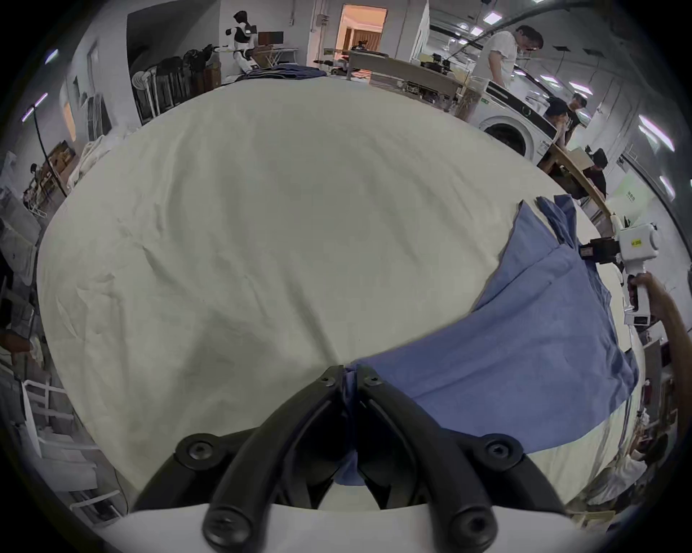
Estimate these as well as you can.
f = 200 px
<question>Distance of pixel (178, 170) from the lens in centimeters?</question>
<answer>About 16.3 cm</answer>
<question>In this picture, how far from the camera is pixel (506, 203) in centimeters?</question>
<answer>About 24.1 cm</answer>
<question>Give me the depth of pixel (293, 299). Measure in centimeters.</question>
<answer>About 12.3 cm</answer>
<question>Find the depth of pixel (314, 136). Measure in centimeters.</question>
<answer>About 22.4 cm</answer>
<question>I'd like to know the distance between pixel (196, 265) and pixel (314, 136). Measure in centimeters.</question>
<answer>About 21.3 cm</answer>
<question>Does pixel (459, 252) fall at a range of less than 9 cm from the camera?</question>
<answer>Nope</answer>
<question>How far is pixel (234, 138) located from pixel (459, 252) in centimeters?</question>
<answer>About 29.9 cm</answer>
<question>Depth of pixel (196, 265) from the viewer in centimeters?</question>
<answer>About 12.0 cm</answer>
